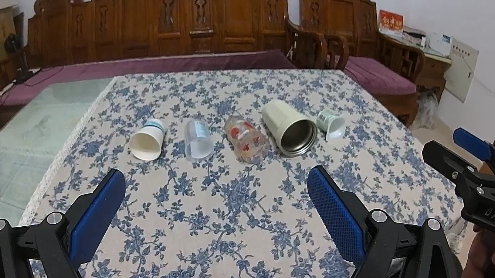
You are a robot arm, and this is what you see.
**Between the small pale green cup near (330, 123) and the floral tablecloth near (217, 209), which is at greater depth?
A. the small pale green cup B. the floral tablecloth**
A. the small pale green cup

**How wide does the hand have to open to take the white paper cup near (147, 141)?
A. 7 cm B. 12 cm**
A. 7 cm

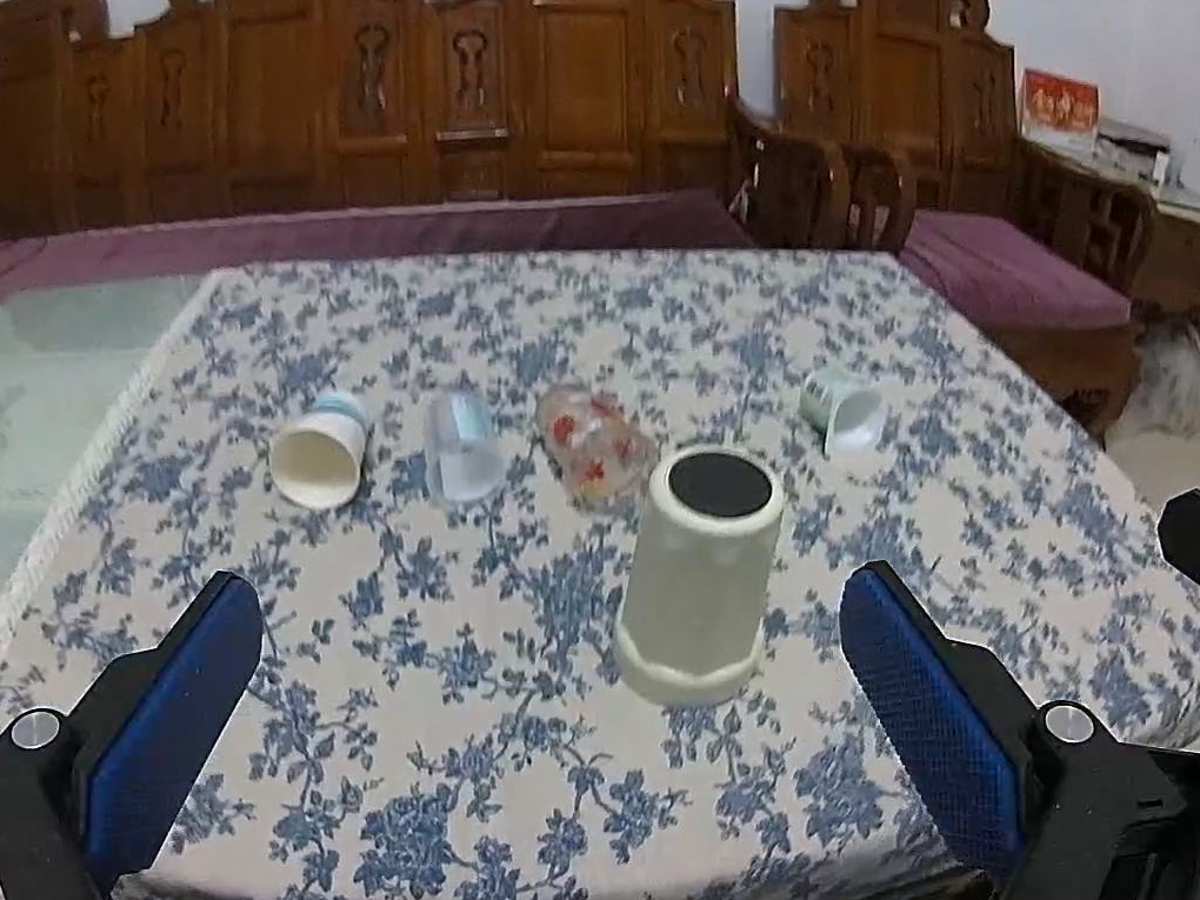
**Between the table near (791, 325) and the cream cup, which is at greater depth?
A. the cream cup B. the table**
B. the table

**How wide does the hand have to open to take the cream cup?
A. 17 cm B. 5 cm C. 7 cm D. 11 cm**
C. 7 cm

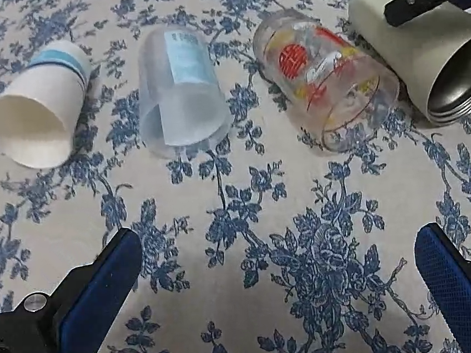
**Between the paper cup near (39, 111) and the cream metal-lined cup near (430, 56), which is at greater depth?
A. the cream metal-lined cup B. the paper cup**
A. the cream metal-lined cup

